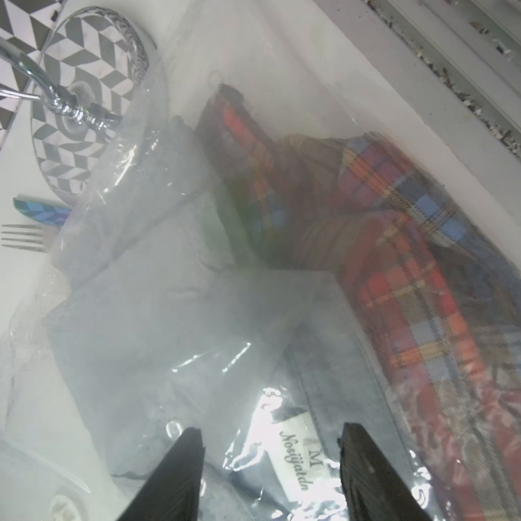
| the plaid cloth located at 436,361 side relative to gripper (left/right) | right |
| fingers to the plaid cloth located at 436,361 forward along the gripper's axis (cm) | 4.1 |
